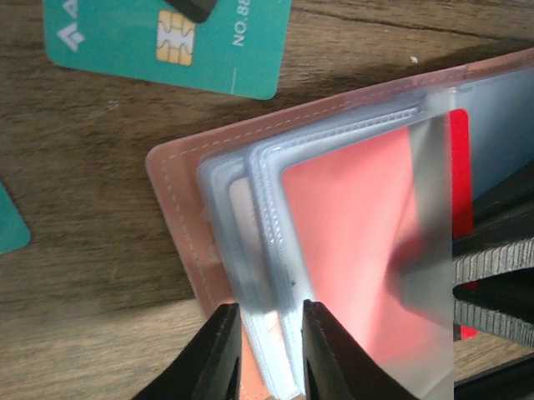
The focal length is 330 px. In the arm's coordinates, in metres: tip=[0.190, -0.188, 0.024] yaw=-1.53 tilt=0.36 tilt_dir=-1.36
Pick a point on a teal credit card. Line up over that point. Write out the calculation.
Teal credit card: at (139, 39)
Where the gripper would land: (270, 318)
Offset right in the image ≈ -0.025 m
Offset up in the image ≈ 0.075 m
Image right, in the arm's axes = (cos(yaw), sin(yaw)) = (cos(-1.53), sin(-1.53)) = (0.041, -0.999)
Image up, in the arm's axes = (-sin(yaw), cos(yaw)) = (0.999, 0.041)
Move = offset right × image right + offset up × image up = -0.025 × (0.041, -0.999) + 0.075 × (0.999, 0.041) = (0.074, 0.028) m
Target = tip + move = (0.190, -0.188) + (0.074, 0.028) = (0.264, -0.160) m
Length of the move = √(0.074² + 0.028²) = 0.079 m
Already lined up (within 0.02 m)? 0.079 ≥ 0.02, so no
